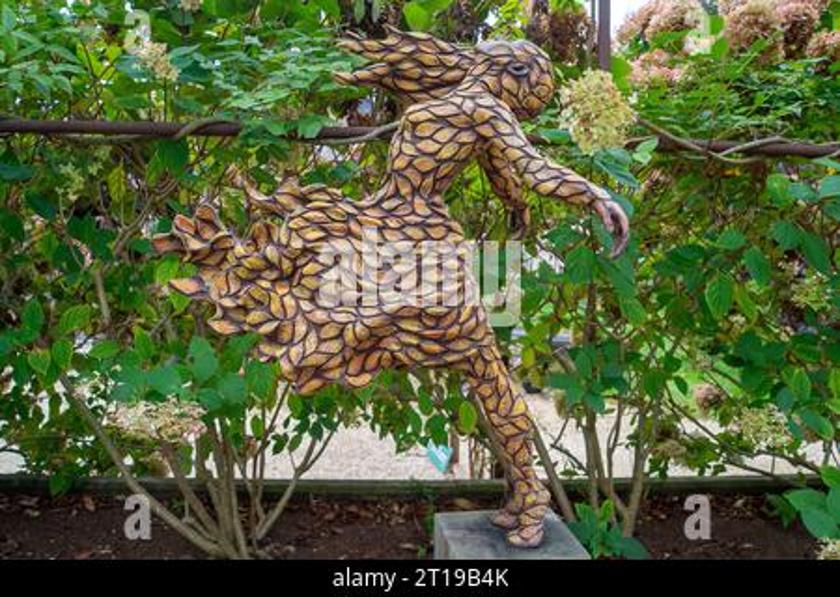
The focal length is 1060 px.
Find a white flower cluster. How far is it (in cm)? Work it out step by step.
Position in the image: (159, 420)
Edge pixels: (109, 418), (202, 422)
Span in the image = sqrt((202 - 109)^2 + (422 - 418)^2) = 93 px
Real span ≈ 19.6 cm
Depth = focal length * real span / span in the image = 1060 * 19.6 / 93 = 223.4 cm
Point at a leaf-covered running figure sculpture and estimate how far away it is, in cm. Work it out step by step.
Position in the image: (402, 221)
Edge pixels: (312, 392), (491, 41)
Span in the image = sqrt((491 - 312)^2 + (392 - 41)^2) = 394 px
Real span ≈ 74.7 cm
Depth = focal length * real span / span in the image = 1060 * 74.7 / 394 = 201.0 cm
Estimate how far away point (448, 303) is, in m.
2.003
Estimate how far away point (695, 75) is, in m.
2.471
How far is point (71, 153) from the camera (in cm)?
249.5
